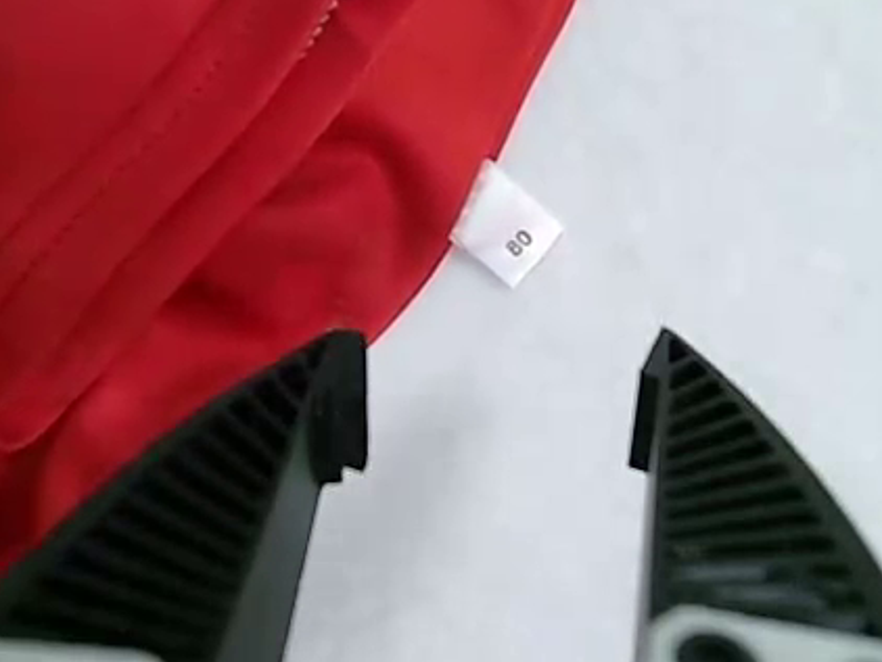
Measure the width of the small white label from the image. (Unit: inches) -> 0.6 in
